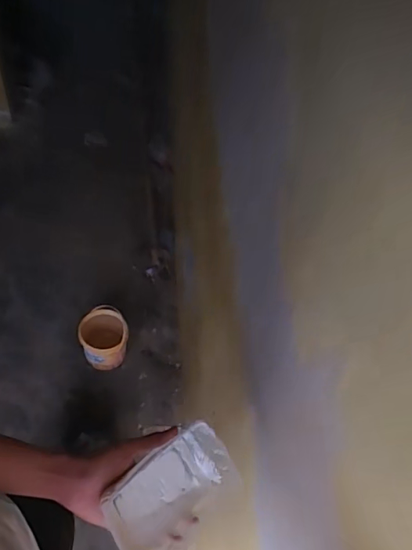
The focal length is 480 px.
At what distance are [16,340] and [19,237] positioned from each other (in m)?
0.393

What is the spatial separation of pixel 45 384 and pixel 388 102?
1203 millimetres

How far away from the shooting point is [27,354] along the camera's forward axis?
1527 mm

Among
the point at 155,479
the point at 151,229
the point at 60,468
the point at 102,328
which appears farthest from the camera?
the point at 151,229

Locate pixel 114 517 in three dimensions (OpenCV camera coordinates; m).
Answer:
(-0.101, 0.270, 0.490)

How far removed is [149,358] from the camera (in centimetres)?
159.6

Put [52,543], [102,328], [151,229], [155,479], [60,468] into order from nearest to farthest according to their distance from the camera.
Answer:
[60,468]
[155,479]
[52,543]
[102,328]
[151,229]

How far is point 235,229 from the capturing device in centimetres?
111.2

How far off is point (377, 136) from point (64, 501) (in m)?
0.701

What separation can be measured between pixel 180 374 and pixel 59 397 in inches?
15.84

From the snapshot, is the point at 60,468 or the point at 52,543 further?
the point at 52,543

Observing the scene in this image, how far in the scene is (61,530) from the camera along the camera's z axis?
0.771 m

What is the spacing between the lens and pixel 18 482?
447 mm

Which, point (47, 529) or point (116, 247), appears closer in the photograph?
point (47, 529)

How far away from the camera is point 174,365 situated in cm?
157.3

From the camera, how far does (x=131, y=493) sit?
51.2 centimetres

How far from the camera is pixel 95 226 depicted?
1.808 m

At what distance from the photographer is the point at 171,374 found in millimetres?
1548

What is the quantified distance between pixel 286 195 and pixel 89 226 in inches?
39.24

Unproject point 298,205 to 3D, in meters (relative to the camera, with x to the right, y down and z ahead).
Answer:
(0.163, -0.119, 0.968)

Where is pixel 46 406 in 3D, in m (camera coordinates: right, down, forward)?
(-0.519, 0.425, 1.463)

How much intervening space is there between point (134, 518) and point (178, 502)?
0.062 meters

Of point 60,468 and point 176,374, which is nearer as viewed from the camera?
point 60,468
